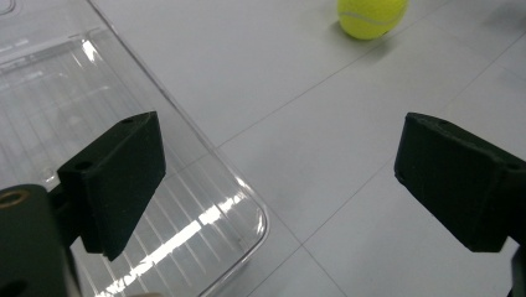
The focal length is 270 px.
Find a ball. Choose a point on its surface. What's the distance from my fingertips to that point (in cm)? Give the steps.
Where the fingertips would meet: pixel (274, 137), depth ≈ 10.8 cm
Ball: pixel (374, 16), depth ≈ 24.9 cm
Ahead = object depth - fingertip depth = 24.9 - 10.8 = 14.1 cm
Right of the fingertips ≈ 9.8 cm
Down from the fingertips ≈ -11.9 cm
Total distance = sqrt(ahead^2 + right^2 + down^2) = sqrt(14.1^2 + 9.8^2 + (-11.9)^2) = 20.9 cm
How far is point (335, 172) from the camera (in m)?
0.202
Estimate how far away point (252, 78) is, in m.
0.242
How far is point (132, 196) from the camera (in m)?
0.077
